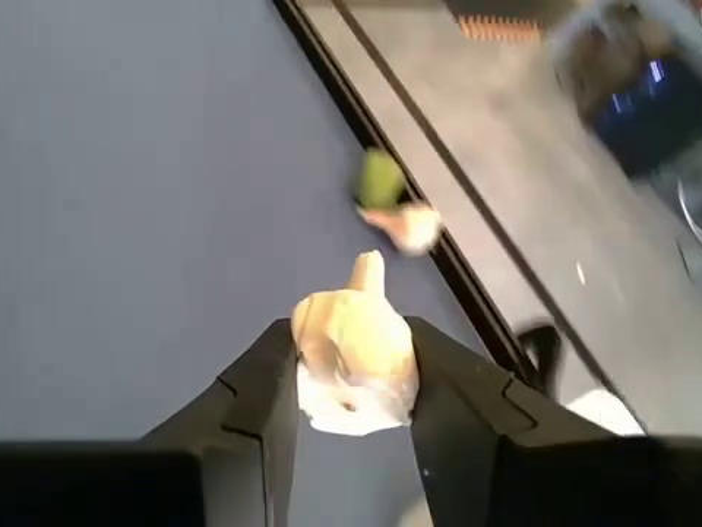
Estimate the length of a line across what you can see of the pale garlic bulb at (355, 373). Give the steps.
Real size ≈ 3.1 cm
Edge pixels: (340, 289), (366, 433)
Size in pixels = √((366 − 340)² + (433 − 289)²) = 146 px
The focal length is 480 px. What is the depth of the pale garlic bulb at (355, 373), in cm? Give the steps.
Distance = focal length × real size ÷ size in pixels = 480 × 3.1 ÷ 146 = 10.2 cm
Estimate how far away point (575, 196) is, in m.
2.112
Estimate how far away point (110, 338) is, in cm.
32.9
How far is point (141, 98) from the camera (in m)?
0.434
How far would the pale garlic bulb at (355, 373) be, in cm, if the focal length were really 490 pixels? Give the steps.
Distance = focal length × real size ÷ size in pixels = 490 × 3.1 ÷ 146 = 10.4 cm
